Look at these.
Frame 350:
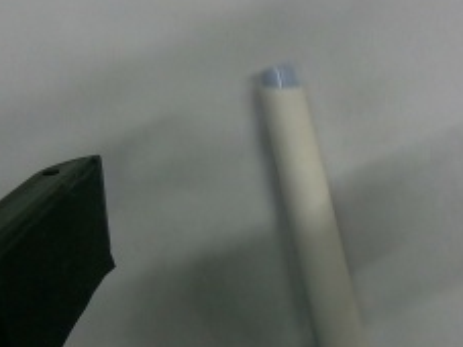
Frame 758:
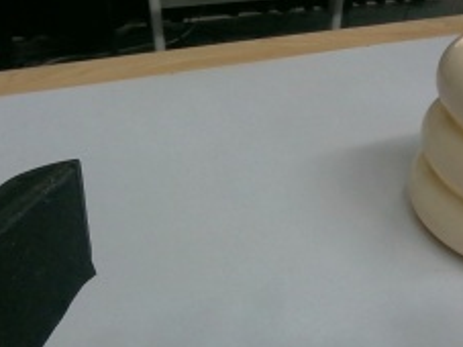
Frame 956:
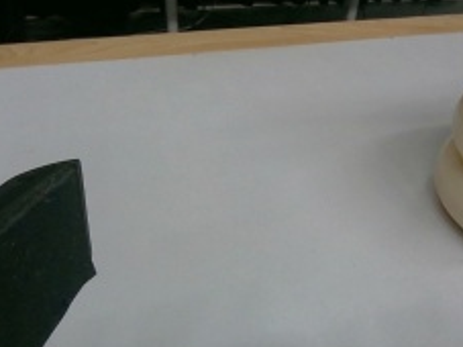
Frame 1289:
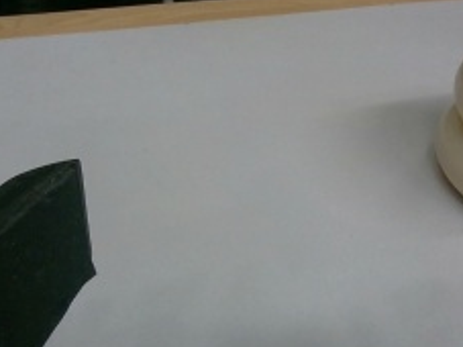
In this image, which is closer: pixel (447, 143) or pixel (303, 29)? pixel (447, 143)
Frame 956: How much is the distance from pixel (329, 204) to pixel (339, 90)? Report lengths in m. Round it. 0.13
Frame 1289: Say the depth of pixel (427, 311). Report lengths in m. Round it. 0.17
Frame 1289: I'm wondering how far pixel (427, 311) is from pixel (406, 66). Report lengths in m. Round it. 0.21
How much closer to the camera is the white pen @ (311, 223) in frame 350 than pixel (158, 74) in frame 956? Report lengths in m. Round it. 0.23
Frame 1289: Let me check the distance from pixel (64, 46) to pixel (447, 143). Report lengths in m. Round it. 0.28
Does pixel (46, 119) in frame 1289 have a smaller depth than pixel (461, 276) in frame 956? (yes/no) No.
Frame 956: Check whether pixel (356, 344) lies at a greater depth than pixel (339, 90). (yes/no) No.
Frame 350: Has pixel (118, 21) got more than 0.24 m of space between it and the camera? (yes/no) No.
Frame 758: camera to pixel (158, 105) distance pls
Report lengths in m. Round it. 0.35
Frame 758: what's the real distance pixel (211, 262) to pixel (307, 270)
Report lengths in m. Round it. 0.05
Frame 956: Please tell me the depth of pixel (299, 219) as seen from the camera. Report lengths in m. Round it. 0.23
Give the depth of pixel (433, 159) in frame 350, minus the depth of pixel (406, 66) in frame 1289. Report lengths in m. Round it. -0.19
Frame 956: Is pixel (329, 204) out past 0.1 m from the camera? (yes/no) Yes.
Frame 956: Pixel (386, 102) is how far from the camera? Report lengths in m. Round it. 0.33
